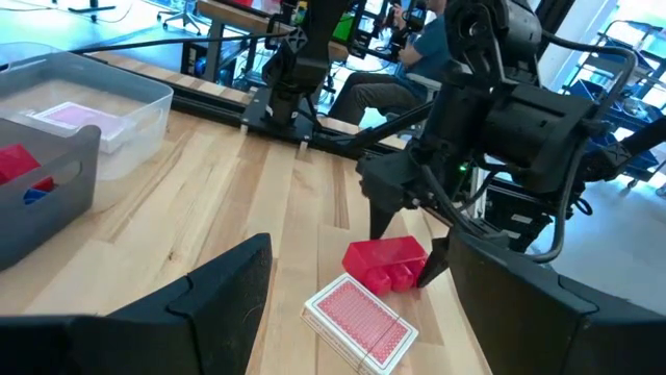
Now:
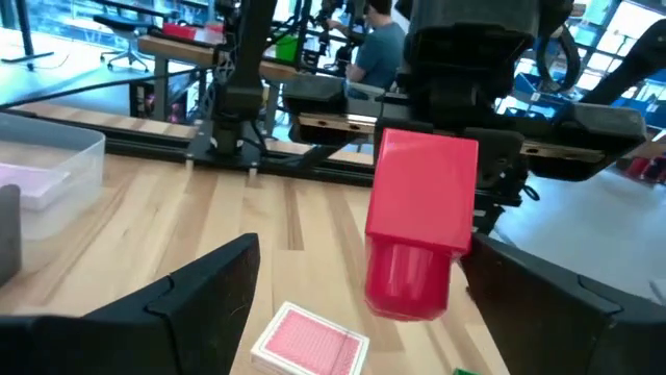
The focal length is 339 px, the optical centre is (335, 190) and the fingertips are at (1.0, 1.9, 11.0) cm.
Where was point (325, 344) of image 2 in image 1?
[373, 321]
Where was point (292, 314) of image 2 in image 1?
[349, 285]
